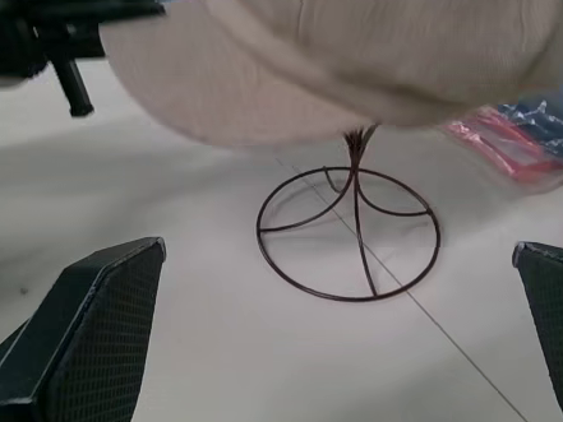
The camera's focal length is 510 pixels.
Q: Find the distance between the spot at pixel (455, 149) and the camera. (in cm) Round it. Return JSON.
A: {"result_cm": 52}
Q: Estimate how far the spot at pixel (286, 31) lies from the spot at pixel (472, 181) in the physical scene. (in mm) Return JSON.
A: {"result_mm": 337}
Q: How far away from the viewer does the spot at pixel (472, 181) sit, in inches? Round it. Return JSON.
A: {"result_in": 19}
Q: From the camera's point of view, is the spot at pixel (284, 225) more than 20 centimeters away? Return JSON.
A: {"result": true}
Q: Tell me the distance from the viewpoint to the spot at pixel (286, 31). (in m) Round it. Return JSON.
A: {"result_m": 0.20}
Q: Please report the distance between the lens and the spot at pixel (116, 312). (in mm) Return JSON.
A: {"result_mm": 75}
